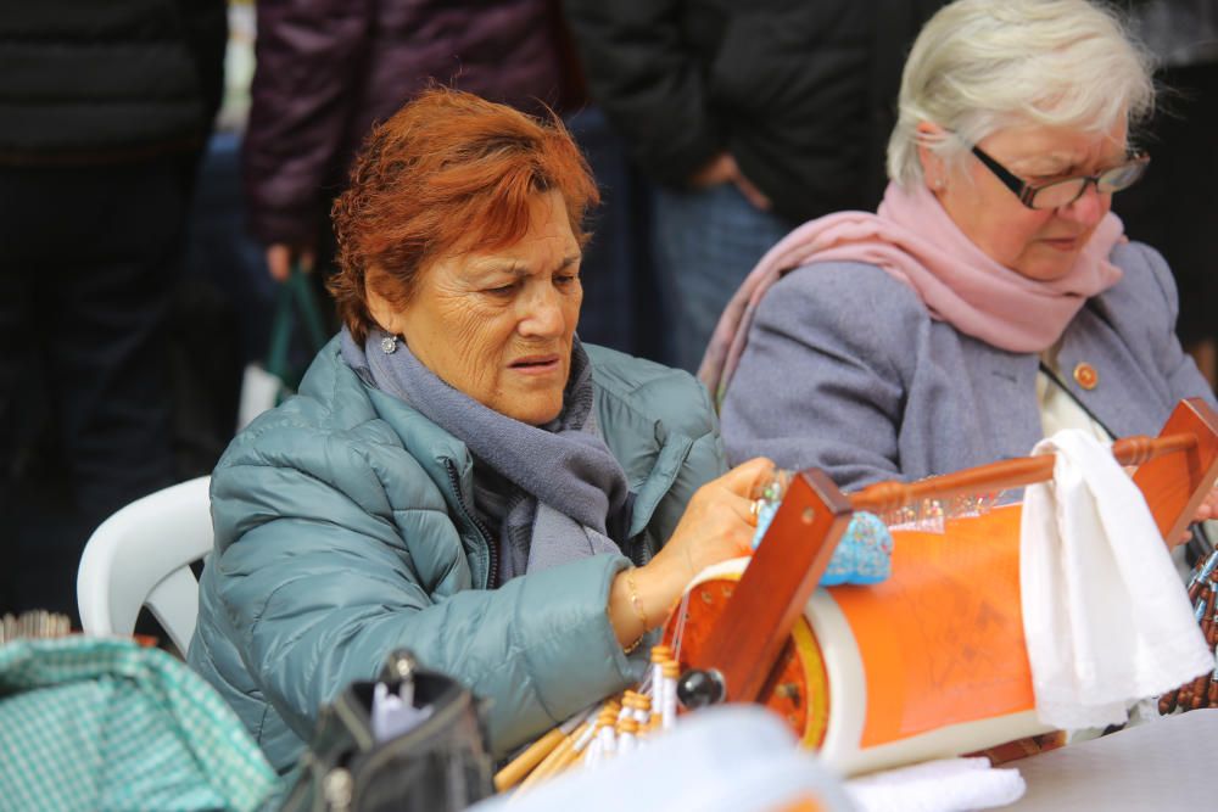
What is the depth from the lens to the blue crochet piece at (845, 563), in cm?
379.5
